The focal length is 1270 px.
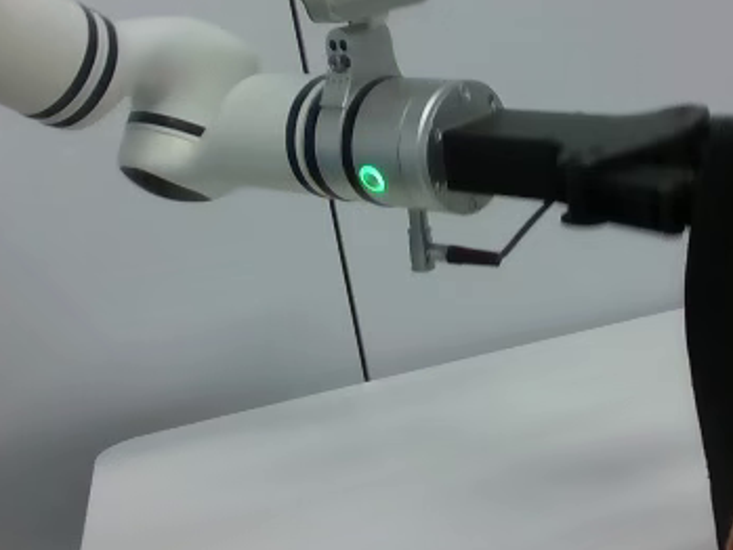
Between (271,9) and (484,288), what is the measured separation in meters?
0.249

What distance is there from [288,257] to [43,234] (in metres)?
0.164

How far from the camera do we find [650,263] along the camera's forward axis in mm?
925

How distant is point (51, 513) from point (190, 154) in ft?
1.320

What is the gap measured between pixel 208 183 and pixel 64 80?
8.9 cm

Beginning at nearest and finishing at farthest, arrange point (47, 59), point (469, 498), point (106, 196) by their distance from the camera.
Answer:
1. point (47, 59)
2. point (469, 498)
3. point (106, 196)

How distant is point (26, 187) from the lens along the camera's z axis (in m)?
0.848

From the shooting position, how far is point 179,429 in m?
0.889

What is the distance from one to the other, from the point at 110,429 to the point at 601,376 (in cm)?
34.0

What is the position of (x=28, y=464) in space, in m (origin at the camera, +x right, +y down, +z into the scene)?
(-0.232, 0.130, 0.896)

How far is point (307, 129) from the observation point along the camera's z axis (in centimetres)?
54.8

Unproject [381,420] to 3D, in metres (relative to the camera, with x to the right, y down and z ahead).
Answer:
(0.010, 0.095, 0.831)

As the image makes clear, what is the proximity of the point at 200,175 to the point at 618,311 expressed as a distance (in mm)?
426

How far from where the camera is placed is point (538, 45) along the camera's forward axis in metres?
0.865

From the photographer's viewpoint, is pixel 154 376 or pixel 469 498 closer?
pixel 469 498

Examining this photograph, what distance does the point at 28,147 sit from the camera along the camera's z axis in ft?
2.760

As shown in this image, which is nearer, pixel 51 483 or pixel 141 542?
pixel 141 542

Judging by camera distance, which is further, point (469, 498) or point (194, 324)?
point (194, 324)

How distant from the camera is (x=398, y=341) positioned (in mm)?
908

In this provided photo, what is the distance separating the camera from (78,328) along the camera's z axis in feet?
2.878

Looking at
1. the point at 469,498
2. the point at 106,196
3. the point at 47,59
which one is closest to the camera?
the point at 47,59

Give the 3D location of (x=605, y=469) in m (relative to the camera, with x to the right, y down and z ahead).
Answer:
(0.129, 0.105, 0.691)

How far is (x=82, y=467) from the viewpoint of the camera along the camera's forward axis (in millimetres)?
902
